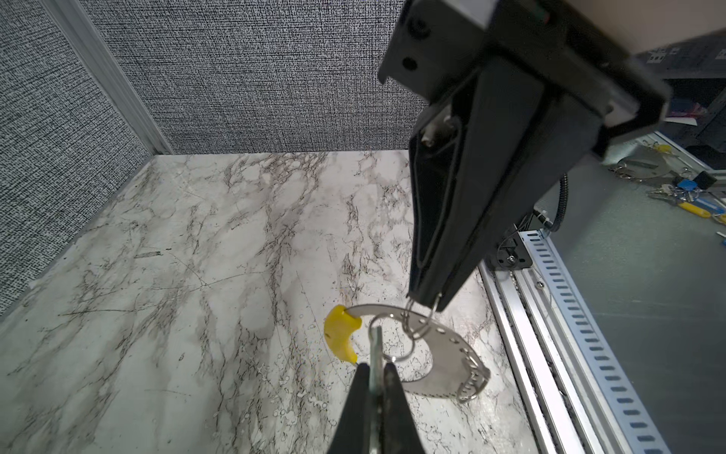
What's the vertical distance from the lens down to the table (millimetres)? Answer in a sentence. The camera is at 343 mm.
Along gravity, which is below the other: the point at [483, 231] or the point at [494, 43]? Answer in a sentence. It's the point at [483, 231].
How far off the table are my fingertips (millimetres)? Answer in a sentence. The drop is 239 mm.
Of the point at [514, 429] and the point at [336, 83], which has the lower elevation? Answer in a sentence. The point at [514, 429] is lower.
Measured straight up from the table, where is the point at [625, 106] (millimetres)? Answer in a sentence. It's 301 mm up.
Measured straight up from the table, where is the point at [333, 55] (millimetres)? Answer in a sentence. Its height is 171 mm.
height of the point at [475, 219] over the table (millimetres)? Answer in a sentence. Its height is 280 mm.
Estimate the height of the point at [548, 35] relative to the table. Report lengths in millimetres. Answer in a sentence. It's 322 mm up.
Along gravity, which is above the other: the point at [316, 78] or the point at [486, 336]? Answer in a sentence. The point at [316, 78] is higher.
